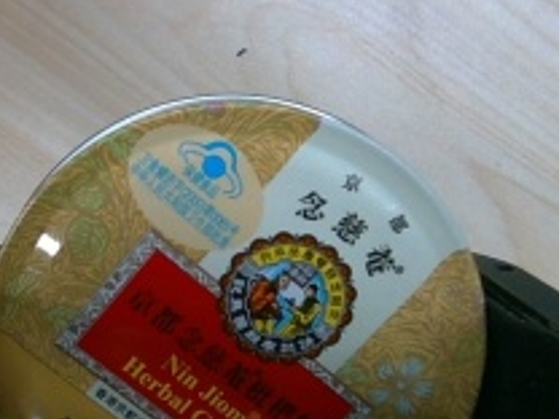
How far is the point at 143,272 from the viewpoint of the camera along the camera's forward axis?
0.216ft

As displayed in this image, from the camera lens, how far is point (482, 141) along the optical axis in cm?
19.7

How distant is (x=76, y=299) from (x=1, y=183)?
0.124 metres

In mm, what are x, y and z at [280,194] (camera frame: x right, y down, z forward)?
(0, -2, 67)

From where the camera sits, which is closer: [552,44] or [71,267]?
[71,267]

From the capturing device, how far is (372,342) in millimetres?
71

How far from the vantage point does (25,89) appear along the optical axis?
6.65 inches

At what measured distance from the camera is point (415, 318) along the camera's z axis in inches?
2.83

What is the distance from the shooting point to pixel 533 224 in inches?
8.00

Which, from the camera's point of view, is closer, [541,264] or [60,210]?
[60,210]

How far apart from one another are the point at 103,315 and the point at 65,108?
0.123 m

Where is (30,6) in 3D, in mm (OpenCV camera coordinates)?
(-74, -61, 167)

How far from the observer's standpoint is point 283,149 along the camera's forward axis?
0.219 feet

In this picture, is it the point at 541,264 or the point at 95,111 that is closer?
the point at 95,111

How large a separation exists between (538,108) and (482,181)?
0.089 feet

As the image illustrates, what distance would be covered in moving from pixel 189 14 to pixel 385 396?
0.137 meters

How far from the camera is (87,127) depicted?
0.569 ft
